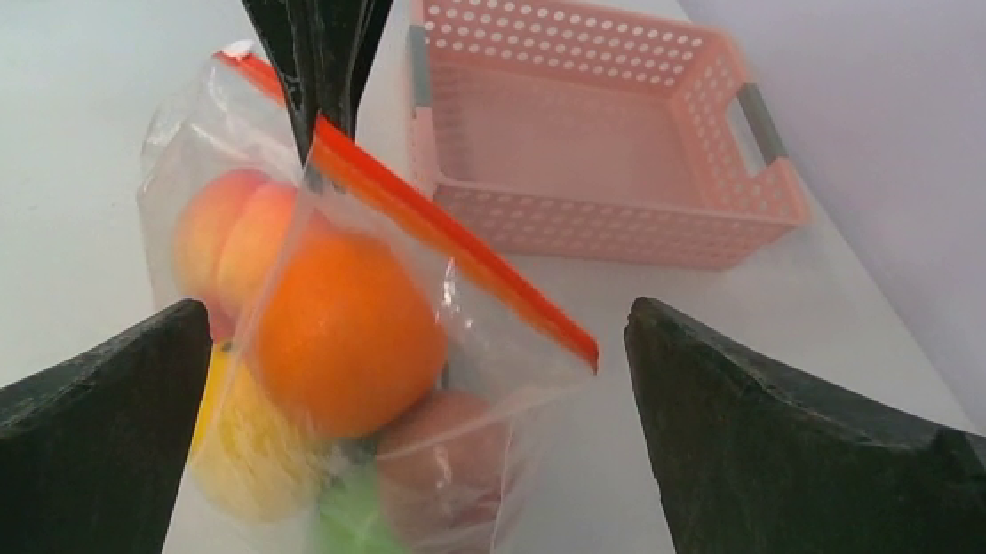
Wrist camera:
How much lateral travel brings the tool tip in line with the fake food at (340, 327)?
left 2.2 centimeters
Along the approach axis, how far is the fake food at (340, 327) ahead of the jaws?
2.2 centimeters
